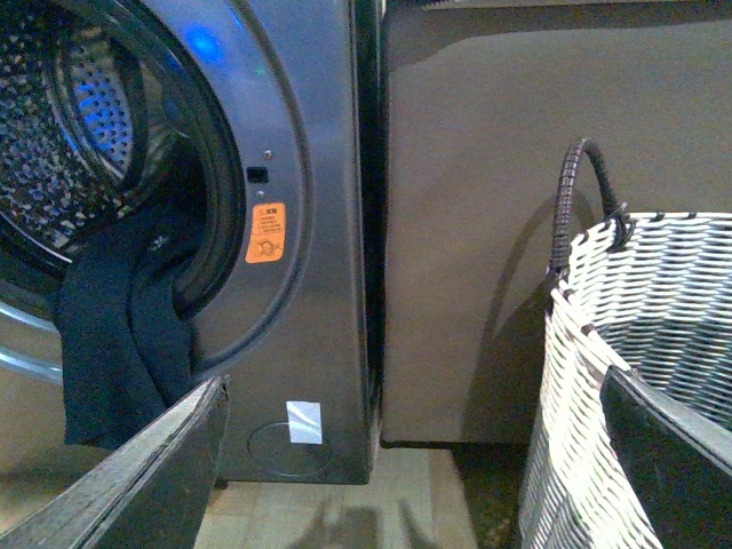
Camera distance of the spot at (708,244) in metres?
0.373m

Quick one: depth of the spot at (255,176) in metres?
0.361m

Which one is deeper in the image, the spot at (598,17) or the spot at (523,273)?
the spot at (523,273)

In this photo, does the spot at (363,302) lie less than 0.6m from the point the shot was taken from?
yes

